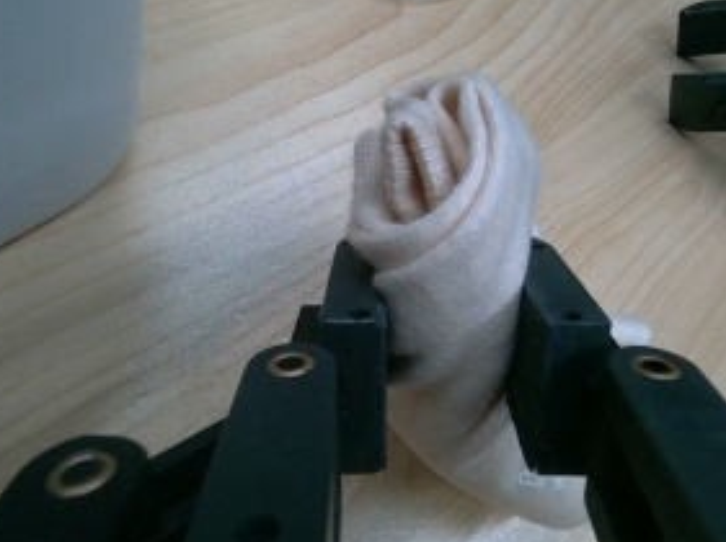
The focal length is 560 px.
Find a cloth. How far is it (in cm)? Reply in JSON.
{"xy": [448, 163], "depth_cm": 8.6}
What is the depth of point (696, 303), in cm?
18.9
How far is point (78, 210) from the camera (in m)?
0.129
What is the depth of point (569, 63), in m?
0.230
